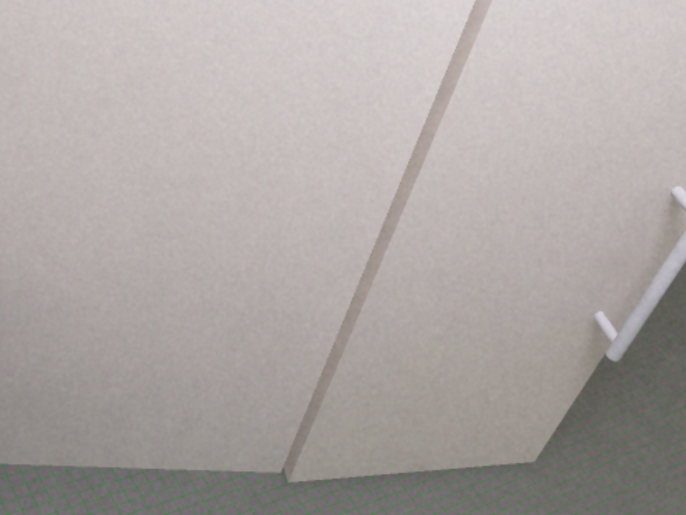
Q: Okay, point (533,41) versus point (10,420): which one's closer to the camera?
A: Point (533,41)
Q: How distant is point (533,41) from point (321,430)?
A: 30.9 cm
Q: Tell me which of point (321,430) and point (271,267) sits nearer to the lens.
A: Point (271,267)
